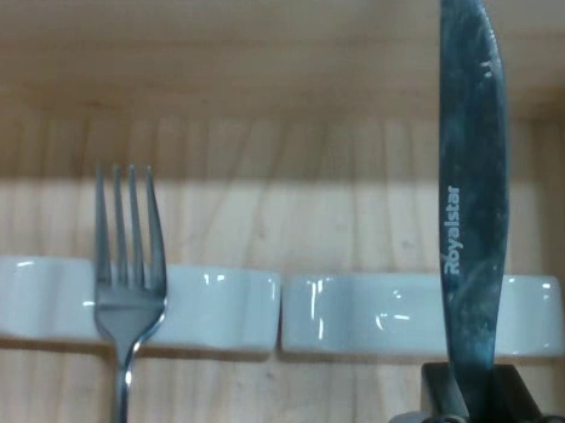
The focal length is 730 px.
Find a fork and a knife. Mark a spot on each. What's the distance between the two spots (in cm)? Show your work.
Fork: at (129, 297), depth ≈ 29.0 cm
Knife: at (468, 212), depth ≈ 17.4 cm
Gap in the image plane ≈ 11.8 cm
Depth gap = 29.0 - 17.4 = 11.6 cm
Distance = √(gap in the image plane² + depth gap²) = √(11.8² + 11.6²) = 16.5 cm
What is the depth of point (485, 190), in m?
0.172
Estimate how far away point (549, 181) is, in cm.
32.7
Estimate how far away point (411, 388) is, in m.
0.298
